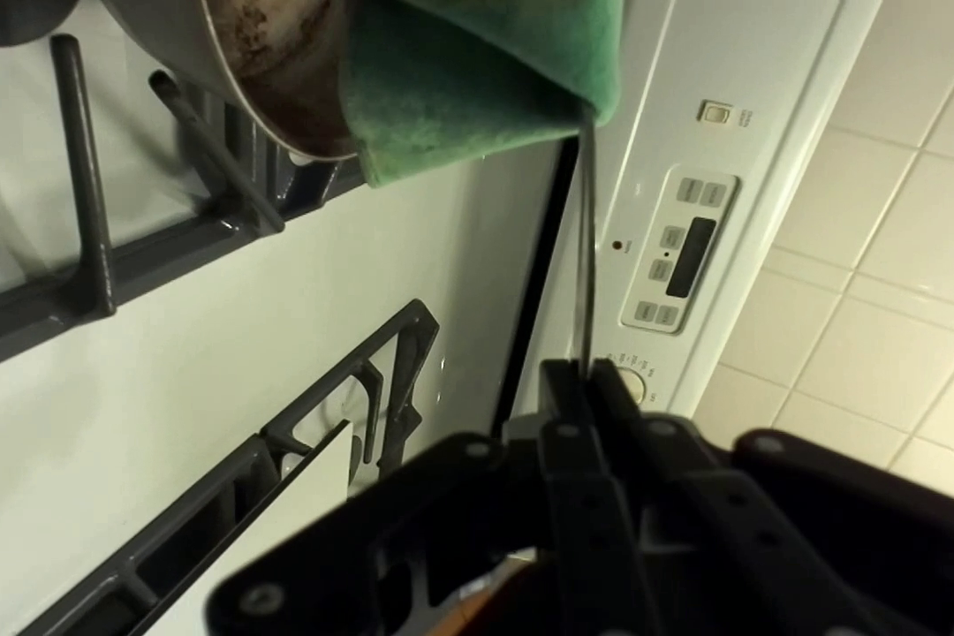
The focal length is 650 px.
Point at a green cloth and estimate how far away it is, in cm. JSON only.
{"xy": [471, 73], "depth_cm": 14.8}
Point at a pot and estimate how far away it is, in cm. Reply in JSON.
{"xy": [254, 49], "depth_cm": 24.2}
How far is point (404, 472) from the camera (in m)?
0.11
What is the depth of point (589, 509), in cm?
9.6
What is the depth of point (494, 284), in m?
0.62
